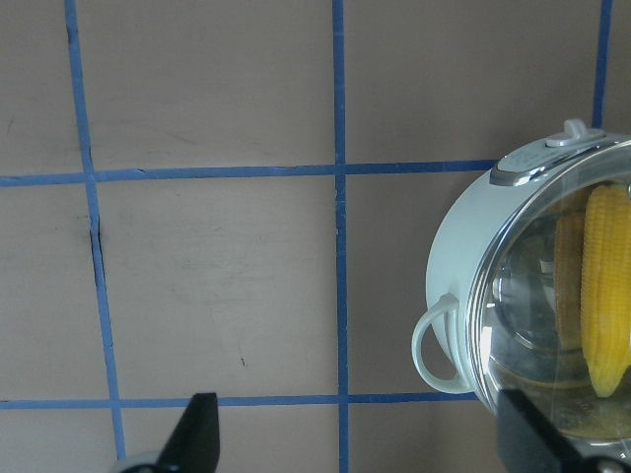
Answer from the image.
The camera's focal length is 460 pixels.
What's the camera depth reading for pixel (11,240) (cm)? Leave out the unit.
44.9
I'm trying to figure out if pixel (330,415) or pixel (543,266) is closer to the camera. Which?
pixel (543,266)
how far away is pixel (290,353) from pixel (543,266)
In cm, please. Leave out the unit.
25.8
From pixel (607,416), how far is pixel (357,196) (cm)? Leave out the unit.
28.5
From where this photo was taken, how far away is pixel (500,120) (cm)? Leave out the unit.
42.6
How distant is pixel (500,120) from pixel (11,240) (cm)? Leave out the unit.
48.8
